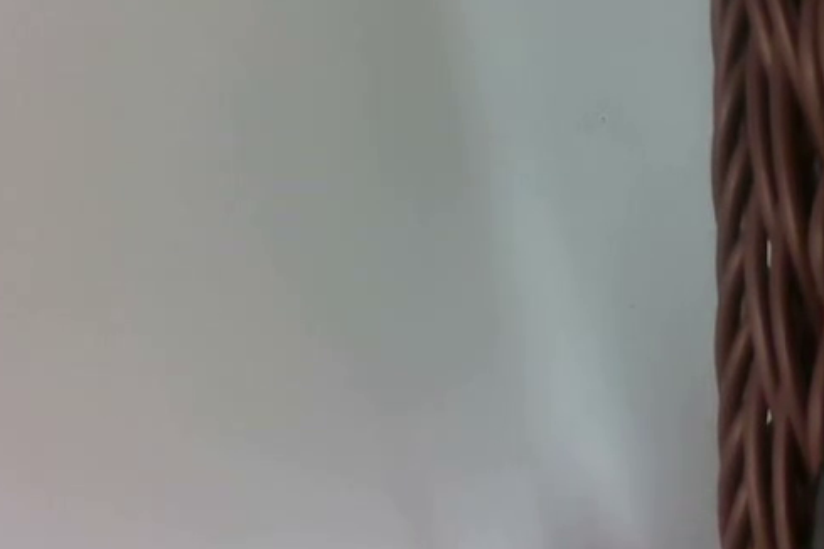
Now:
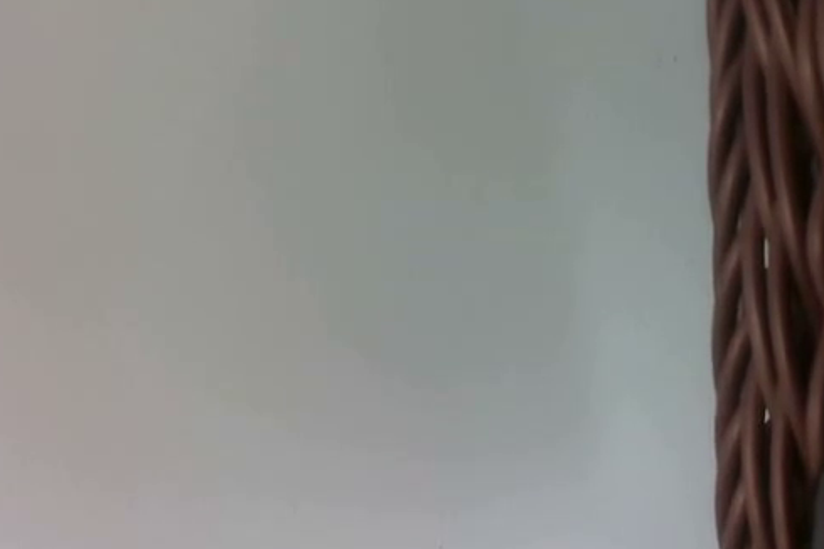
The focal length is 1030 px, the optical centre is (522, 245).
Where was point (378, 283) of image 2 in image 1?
[329, 340]
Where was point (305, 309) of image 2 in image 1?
[260, 367]
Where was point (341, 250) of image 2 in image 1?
[292, 310]
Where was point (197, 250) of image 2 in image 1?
[155, 317]
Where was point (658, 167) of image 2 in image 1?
[593, 218]
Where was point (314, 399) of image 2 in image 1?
[272, 454]
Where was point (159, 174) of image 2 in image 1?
[116, 248]
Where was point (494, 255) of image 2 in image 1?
[440, 307]
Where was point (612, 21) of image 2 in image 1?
[541, 84]
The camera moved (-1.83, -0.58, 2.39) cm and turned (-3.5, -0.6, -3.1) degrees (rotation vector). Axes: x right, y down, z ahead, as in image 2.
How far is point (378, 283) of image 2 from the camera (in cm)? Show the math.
In image 1: (329, 340)
Lens distortion: small
Without the rotation = (329, 340) rotated by (3.5, 0.6, 3.1) degrees = (338, 267)
Parallax in x = 338 - 378 = -40 px
Pixels from centre = 338 - 522 = -184 px
Depth = (focal length * move right - pixels from centre * move ahead) / parallax = (1030 * (-1.83) - (-184) * 2.39) / (-40) = (-1884.9 - (-439.76)) / (-40) = -1445.14 / (-40) = 36.1 cm
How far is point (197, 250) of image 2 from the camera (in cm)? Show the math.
In image 1: (155, 317)
Lens distortion: small
Without the rotation = (155, 317) rotated by (3.5, 0.6, 3.1) degrees = (166, 234)
Parallax in x = 166 - 197 = -31 px
Pixels from centre = 166 - 522 = -356 px
Depth = (focal length * move right - pixels from centre * move ahead) / parallax = (1030 * (-1.83) - (-356) * 2.39) / (-31) = (-1884.9 - (-850.84)) / (-31) = -1034.06 / (-31) = 33.4 cm
